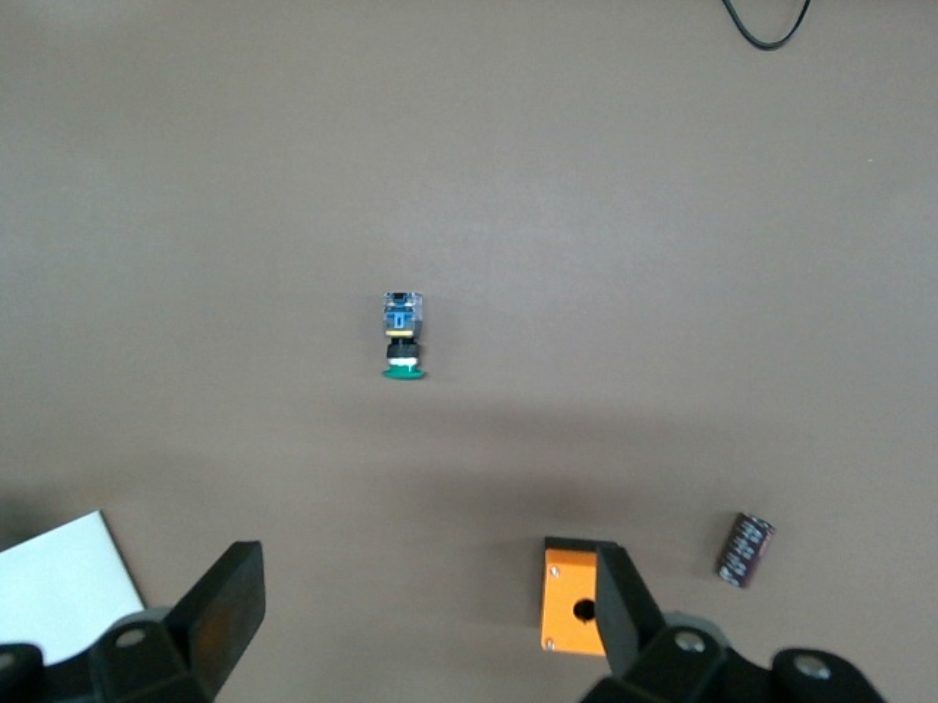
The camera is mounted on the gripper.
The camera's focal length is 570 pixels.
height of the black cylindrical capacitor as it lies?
29 millimeters.

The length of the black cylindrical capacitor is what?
64 millimeters.

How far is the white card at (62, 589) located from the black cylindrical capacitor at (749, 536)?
626 millimeters.

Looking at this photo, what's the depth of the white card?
511 millimeters.

